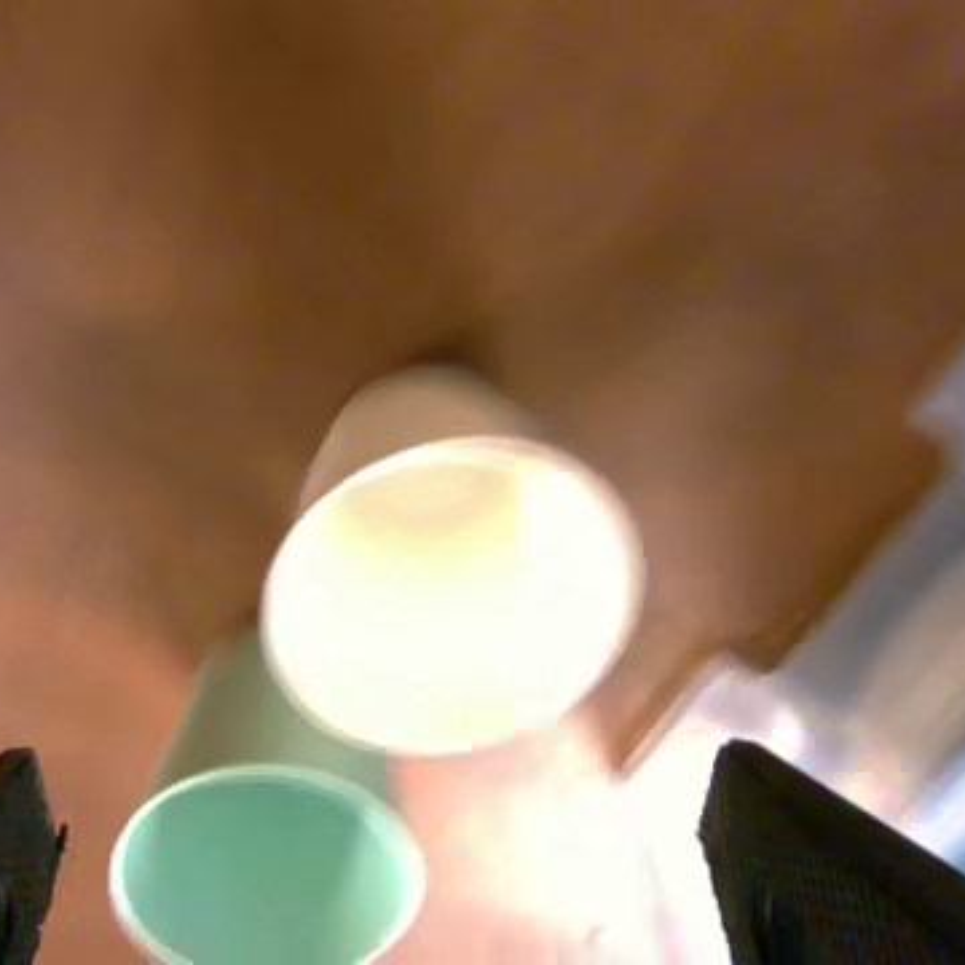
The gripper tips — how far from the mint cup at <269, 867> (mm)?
approx. 187 mm
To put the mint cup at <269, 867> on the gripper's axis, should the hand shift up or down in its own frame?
down
